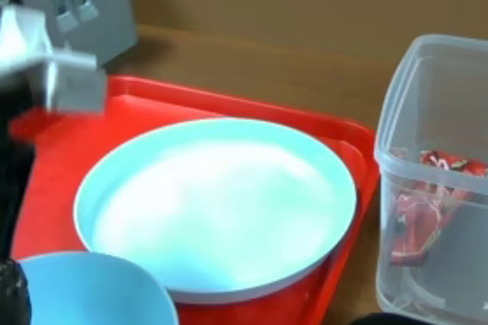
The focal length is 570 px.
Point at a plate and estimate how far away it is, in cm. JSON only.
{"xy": [220, 201], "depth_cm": 39.9}
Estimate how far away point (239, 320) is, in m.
0.31
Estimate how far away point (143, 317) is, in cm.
27.7
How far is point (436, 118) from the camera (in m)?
0.43
